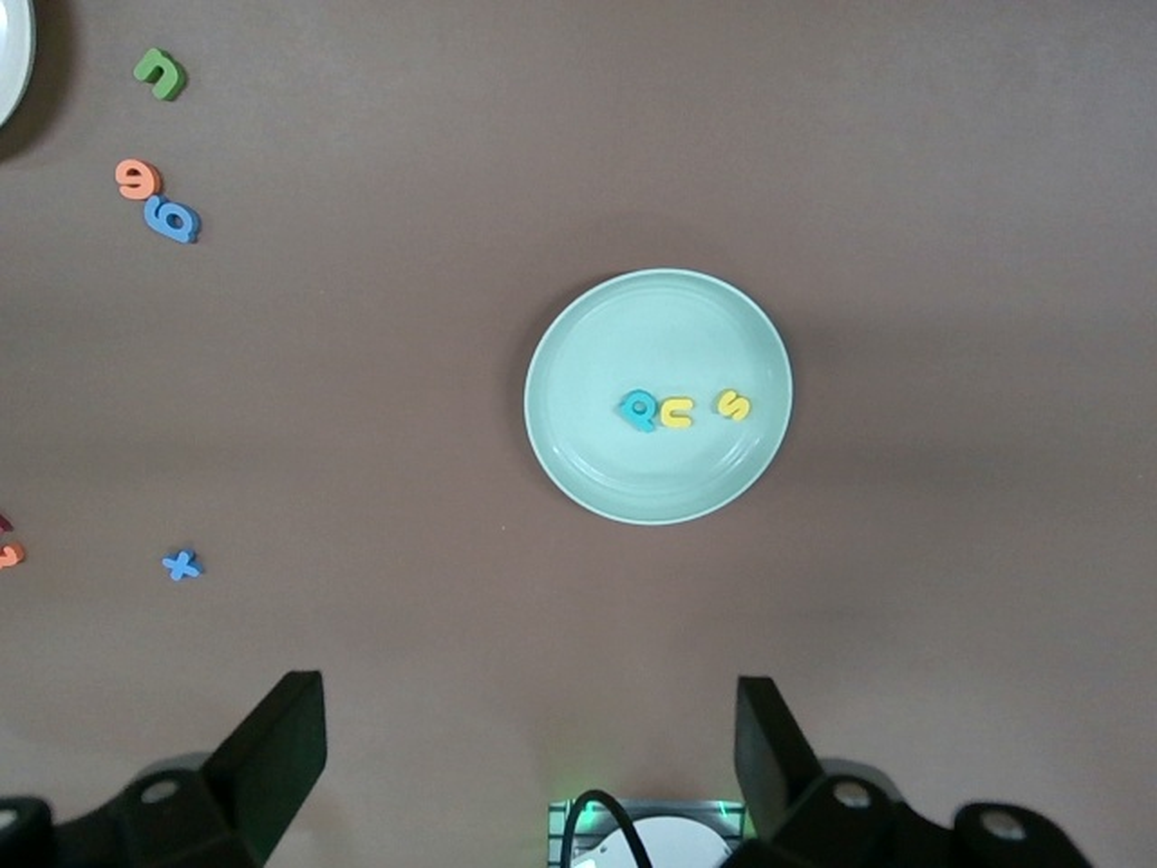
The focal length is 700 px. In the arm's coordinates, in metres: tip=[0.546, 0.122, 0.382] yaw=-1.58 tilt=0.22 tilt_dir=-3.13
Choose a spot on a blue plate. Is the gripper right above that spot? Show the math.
Blue plate: pixel (669, 333)
Going straight down, the gripper lands at: (559, 352)
Offset right in the image ≈ 0.082 m
Offset up in the image ≈ 0.011 m
Image right, in the arm's axes = (cos(yaw), sin(yaw)) = (cos(-1.58), sin(-1.58)) = (-0.009, -1.000)
Image up, in the arm's axes = (-sin(yaw), cos(yaw)) = (1.000, -0.009)
Move = offset right × image right + offset up × image up = 0.082 × (-0.009, -1.000) + 0.011 × (1.000, -0.009) = (0.010, -0.082) m
Target = tip + move = (0.546, 0.122) + (0.010, -0.082) = (0.556, 0.040) m
Distance to move = √(0.010² + (-0.082)²) = 0.083 m
Lined up (within 0.02 m)? 0.083 ≥ 0.02, so no
